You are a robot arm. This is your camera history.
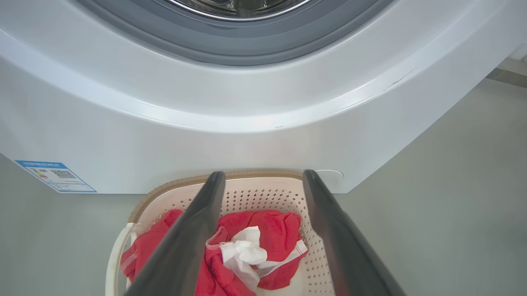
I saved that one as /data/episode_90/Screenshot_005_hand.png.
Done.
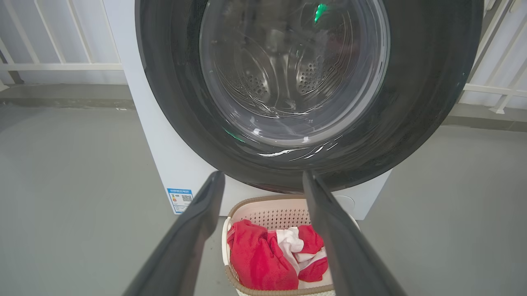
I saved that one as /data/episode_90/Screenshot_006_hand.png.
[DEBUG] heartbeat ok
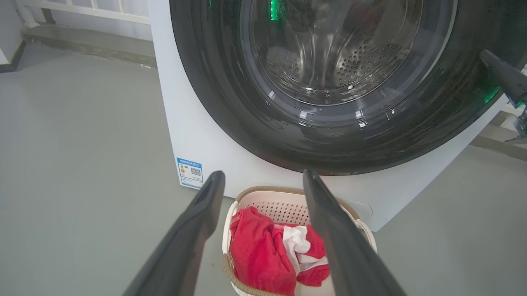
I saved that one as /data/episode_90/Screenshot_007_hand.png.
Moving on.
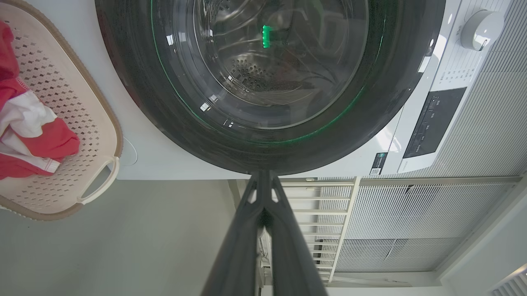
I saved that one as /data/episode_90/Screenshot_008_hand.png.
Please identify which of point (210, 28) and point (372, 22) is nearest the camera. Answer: point (372, 22)
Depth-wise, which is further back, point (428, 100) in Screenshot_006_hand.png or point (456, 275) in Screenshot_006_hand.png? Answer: point (456, 275) in Screenshot_006_hand.png
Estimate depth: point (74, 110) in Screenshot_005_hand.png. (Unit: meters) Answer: approx. 0.207 m
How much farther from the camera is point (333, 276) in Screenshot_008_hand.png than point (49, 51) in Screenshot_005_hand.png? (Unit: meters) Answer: 2.005 m
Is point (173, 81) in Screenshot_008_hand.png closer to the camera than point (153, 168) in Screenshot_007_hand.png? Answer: yep
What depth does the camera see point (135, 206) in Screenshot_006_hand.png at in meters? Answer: approx. 0.576 m
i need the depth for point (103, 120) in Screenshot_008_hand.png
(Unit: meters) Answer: approx. 0.381 m
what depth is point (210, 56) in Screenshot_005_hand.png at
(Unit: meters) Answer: approx. 0.193 m
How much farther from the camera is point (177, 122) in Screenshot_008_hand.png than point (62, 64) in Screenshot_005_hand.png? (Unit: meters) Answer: 0.169 m
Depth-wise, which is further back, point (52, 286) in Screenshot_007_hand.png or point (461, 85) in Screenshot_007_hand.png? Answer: point (52, 286) in Screenshot_007_hand.png
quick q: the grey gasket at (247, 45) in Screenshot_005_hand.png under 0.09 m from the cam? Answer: nope
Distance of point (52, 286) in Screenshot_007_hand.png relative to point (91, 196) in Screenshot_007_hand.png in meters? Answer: approx. 0.198 m
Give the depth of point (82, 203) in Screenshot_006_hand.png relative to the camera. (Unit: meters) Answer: approx. 0.559 m
